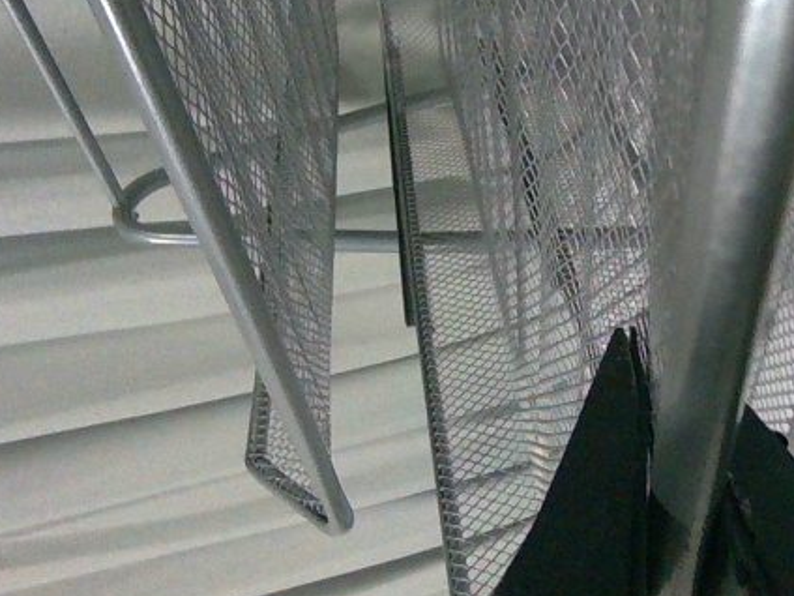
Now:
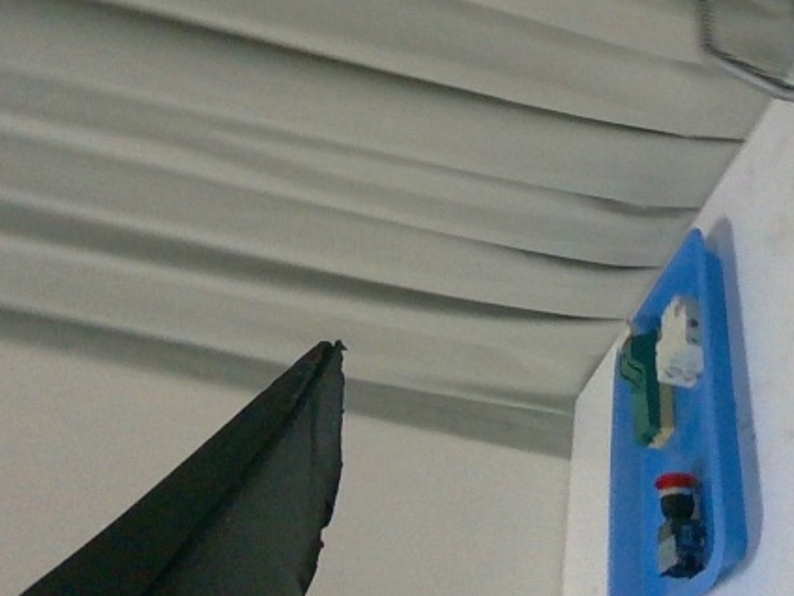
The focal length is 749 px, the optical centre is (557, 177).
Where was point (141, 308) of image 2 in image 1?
out of view
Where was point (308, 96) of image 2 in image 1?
[85, 467]
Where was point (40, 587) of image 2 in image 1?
on the gripper
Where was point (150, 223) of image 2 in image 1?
out of view
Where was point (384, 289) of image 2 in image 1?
[299, 590]
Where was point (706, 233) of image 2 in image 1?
hidden
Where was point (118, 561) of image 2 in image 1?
on the gripper
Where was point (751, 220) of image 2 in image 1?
hidden
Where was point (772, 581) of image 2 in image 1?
out of view
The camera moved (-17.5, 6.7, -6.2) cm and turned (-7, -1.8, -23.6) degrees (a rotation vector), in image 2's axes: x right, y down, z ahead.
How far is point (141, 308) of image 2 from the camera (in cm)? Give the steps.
Same point in image 1: out of view, so can't triangulate
Depth: about 92.2 cm
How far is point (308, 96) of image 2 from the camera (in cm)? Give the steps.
Same point in image 1: (85, 467)
Lens distortion: small
Without the rotation = (85, 467) rotated by (7, 1.8, 23.6) degrees = (72, 168)
Shift in x = 72 - 308 = -236 px
Pixels from centre = 72 - 557 = -485 px
Depth = (focal length * move right - pixels from centre * move ahead) / shift = (749 * (-17.5) - (-485) * (-6.2)) / (-236) = (-13107.5 - 3007) / (-236) = -16114.5 / (-236) = 68.3 cm
